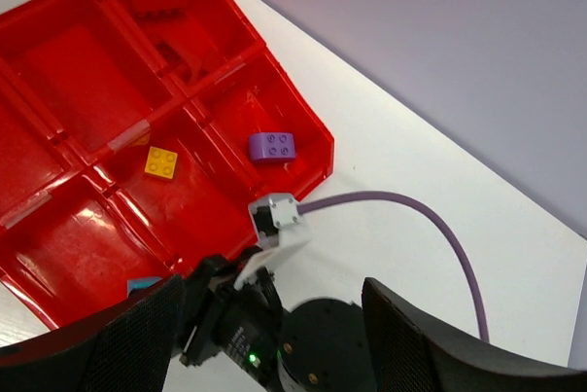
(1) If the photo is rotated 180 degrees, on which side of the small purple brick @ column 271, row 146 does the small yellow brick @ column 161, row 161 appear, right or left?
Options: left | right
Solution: right
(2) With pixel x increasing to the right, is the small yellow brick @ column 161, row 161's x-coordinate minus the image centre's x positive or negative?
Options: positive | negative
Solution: negative
